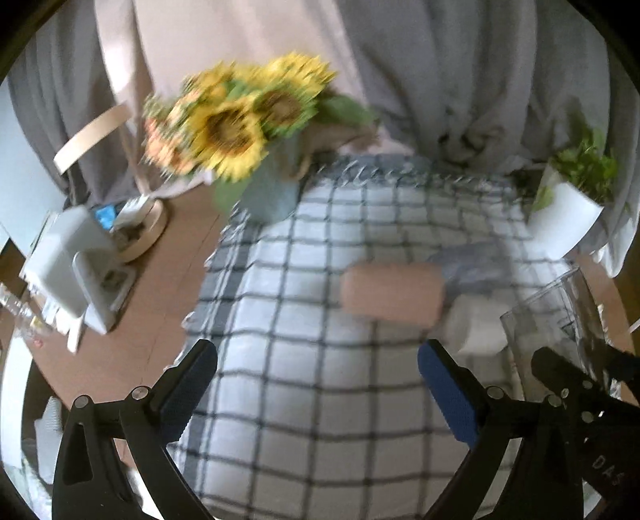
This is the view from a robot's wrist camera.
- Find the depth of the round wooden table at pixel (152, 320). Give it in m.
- Maybe 0.321 m.
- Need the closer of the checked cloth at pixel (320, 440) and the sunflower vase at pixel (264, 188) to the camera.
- I'd say the checked cloth.
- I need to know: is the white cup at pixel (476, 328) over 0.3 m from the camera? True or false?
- false
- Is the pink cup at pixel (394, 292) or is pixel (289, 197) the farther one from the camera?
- Farther: pixel (289, 197)
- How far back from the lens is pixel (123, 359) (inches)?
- Somewhere near 11.0 in.
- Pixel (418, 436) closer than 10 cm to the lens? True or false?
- false
